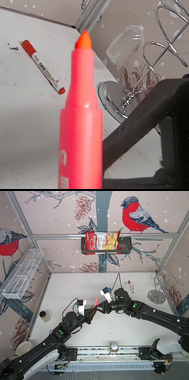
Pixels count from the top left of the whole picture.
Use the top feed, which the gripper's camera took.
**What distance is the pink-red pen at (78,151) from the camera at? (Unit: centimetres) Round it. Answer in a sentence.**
From where the picture was taken, the pink-red pen at (78,151) is about 8 centimetres away.

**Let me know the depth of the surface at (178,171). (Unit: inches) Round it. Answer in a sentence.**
Relative to the camera, the surface at (178,171) sits at a depth of 6 inches.

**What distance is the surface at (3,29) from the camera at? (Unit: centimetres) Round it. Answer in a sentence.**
The distance from the camera to the surface at (3,29) is 59 centimetres.

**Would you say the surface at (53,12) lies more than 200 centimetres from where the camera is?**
No.

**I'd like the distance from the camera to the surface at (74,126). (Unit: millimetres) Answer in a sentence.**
The surface at (74,126) has a depth from the camera of 86 millimetres.

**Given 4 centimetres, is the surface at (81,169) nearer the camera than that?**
No.

